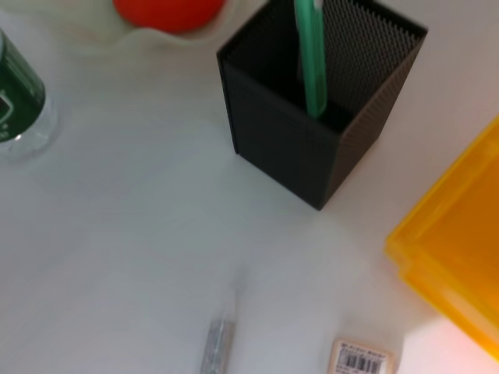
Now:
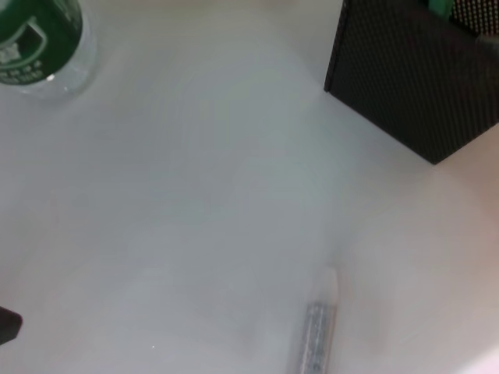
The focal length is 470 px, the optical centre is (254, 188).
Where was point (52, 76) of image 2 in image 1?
[19, 137]
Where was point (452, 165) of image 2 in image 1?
[331, 210]
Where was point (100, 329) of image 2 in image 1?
[35, 343]
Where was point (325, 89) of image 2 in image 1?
[236, 152]
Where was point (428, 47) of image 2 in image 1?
[270, 112]
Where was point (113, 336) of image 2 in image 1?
[45, 349]
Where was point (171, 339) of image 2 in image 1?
[93, 351]
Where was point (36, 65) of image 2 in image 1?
[3, 127]
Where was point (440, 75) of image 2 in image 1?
[285, 132]
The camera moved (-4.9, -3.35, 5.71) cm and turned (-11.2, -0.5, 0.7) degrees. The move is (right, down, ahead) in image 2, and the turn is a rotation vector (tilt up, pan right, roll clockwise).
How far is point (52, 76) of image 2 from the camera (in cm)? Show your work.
In image 1: (19, 137)
Lens distortion: small
Without the rotation = (19, 137) rotated by (11.2, 0.5, -0.7) degrees = (13, 44)
Parallax in x = 13 - 52 = -39 px
Pixels from centre = 13 - 254 = -241 px
Depth = (focal length · move right - pixels from centre · move ahead) / parallax = (470 · (-4.9) - (-241) · 5.71) / (-39) = (-2303 - (-1376.11)) / (-39) = -926.89 / (-39) = 23.8 cm
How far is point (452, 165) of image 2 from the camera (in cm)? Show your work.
In image 1: (331, 210)
Lens distortion: small
Without the rotation = (331, 210) rotated by (11.2, 0.5, -0.7) degrees = (336, 117)
Parallax in x = 336 - 452 = -116 px
Pixels from centre = 336 - 254 = 82 px
Depth = (focal length · move right - pixels from centre · move ahead) / parallax = (470 · (-4.9) - 82 · 5.71) / (-116) = (-2303 - 468.22) / (-116) = -2771.22 / (-116) = 23.9 cm
